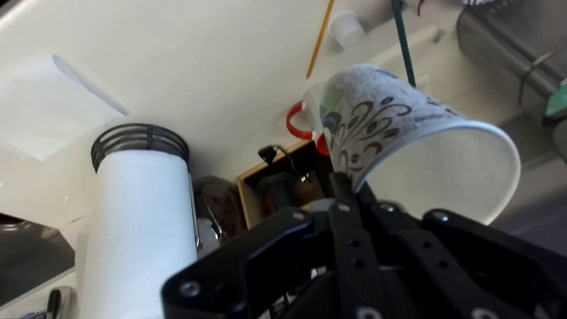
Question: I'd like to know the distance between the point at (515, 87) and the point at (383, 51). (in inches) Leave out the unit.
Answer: 8.3

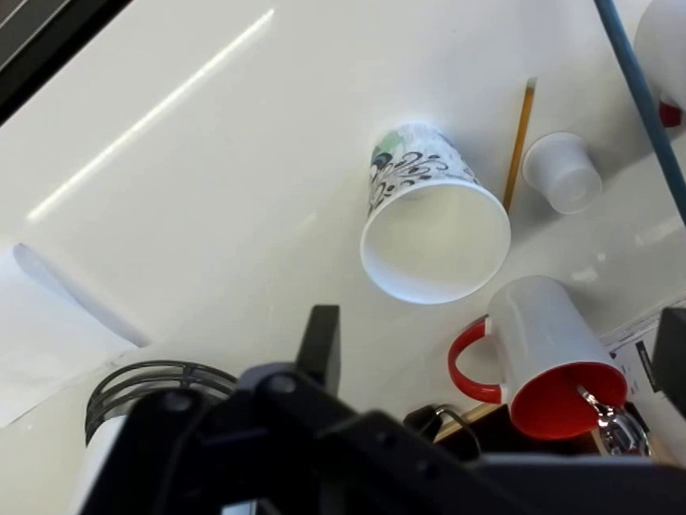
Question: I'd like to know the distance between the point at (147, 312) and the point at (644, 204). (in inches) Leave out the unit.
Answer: 16.6

